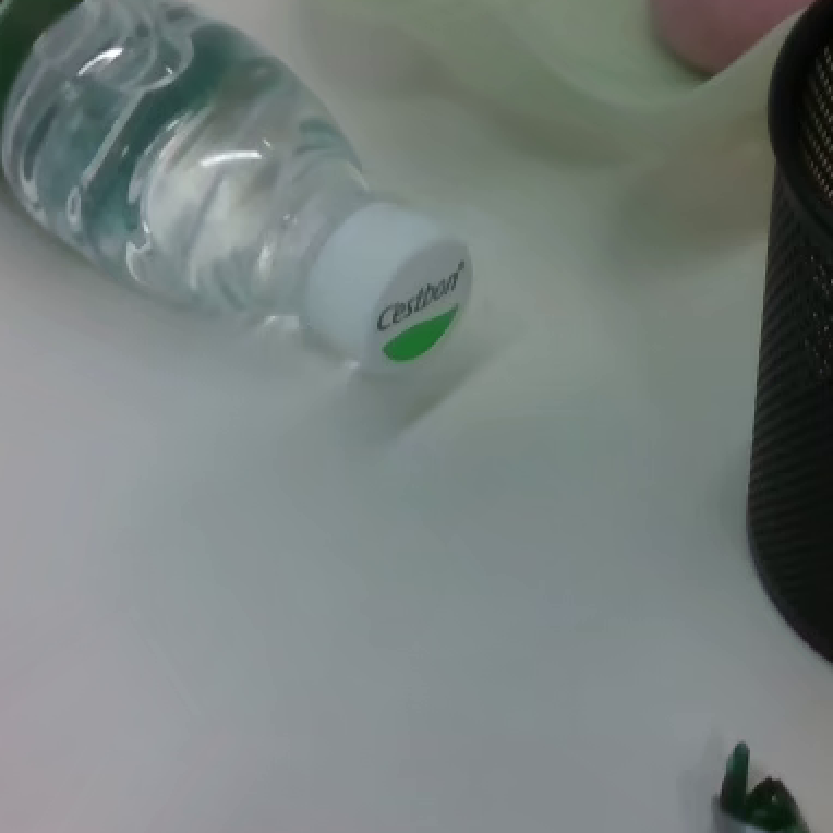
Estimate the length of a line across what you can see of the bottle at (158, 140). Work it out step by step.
Real size ≈ 5.6 cm
Edge pixels: (91, 263), (223, 24)
Size in the image = sqrt((223 - 91)^2 + (263 - 24)^2) = 273 px
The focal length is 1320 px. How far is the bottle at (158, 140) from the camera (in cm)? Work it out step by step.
Distance = focal length * real size / size in the image = 1320 * 5.6 / 273 = 27.1 cm
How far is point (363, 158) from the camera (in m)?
0.330
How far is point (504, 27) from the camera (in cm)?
35.5
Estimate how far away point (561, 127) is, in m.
0.331
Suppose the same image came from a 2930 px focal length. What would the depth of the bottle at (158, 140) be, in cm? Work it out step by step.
Distance = focal length * real size / size in the image = 2930 * 5.6 / 273 = 60.1 cm
